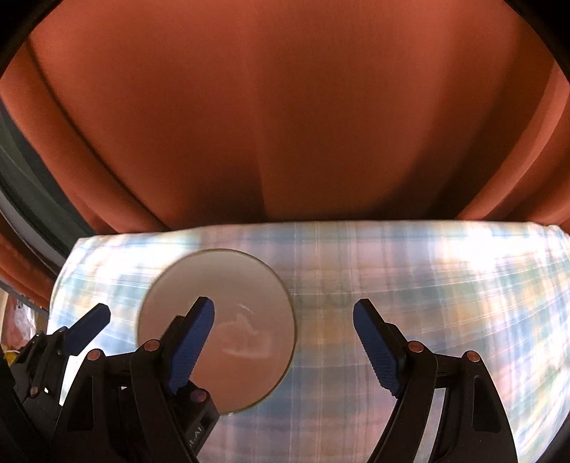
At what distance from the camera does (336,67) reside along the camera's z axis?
115mm

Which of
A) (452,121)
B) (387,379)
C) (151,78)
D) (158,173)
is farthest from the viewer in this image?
(158,173)

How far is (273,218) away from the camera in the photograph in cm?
26.9

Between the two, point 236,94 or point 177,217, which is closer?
point 236,94

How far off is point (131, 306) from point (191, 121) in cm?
21.4

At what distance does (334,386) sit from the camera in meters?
0.16

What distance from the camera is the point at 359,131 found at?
6.43 inches

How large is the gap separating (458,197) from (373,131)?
6.06 inches

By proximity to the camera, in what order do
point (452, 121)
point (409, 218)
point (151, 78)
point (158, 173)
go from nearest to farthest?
point (151, 78), point (452, 121), point (158, 173), point (409, 218)

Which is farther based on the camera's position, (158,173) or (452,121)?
(158,173)

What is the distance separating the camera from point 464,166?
0.556 ft

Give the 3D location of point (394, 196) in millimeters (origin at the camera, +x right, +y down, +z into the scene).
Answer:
(128, -54, 225)

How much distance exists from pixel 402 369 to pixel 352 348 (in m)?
0.12

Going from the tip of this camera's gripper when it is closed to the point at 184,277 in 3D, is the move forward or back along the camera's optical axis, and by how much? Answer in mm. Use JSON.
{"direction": "forward", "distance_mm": 29}

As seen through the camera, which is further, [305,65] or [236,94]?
[236,94]

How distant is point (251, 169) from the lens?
0.21m

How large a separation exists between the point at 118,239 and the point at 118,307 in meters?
0.11

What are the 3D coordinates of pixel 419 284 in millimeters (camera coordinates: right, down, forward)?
(144, 42, 198)

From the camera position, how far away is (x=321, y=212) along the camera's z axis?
256mm

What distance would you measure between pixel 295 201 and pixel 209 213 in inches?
4.26

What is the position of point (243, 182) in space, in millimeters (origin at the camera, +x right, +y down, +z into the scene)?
(-42, -65, 225)

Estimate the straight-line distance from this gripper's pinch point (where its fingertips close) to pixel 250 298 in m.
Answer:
0.05

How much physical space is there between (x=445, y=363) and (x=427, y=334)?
0.14m

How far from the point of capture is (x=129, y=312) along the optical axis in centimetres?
20.5

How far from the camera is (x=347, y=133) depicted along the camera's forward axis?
167 mm

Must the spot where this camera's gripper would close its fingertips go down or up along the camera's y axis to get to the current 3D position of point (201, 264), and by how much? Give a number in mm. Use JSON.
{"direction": "up", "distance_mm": 21}

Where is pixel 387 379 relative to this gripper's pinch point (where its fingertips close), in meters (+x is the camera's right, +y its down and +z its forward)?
(0.040, 0.017, -0.062)
